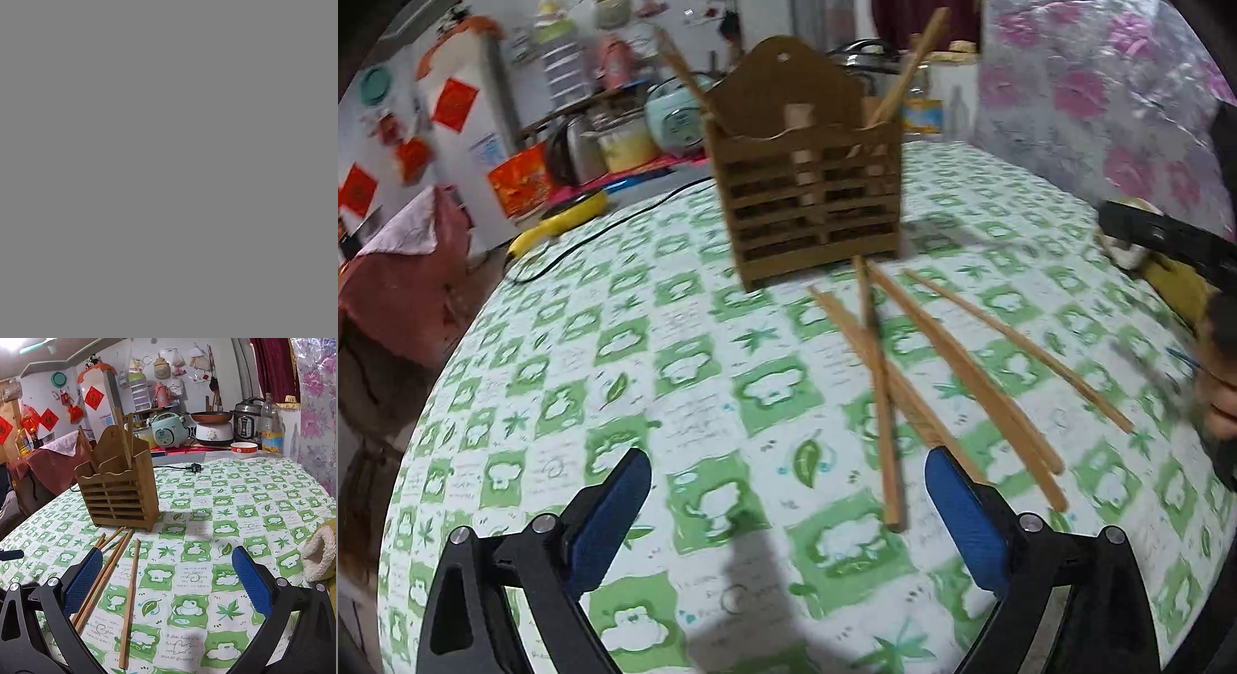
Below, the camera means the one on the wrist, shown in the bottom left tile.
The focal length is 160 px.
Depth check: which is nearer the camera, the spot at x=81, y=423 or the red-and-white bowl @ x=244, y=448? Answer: I'd say the red-and-white bowl @ x=244, y=448.
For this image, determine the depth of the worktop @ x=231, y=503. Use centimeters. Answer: I'd estimate 31.8 cm.
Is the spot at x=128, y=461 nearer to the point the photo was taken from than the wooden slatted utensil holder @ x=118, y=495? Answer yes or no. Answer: Yes.
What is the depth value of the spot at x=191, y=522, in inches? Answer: The depth is 11.6 in.
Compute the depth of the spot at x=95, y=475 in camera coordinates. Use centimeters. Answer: About 26.3 cm.
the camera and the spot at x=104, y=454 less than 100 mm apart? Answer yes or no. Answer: No.
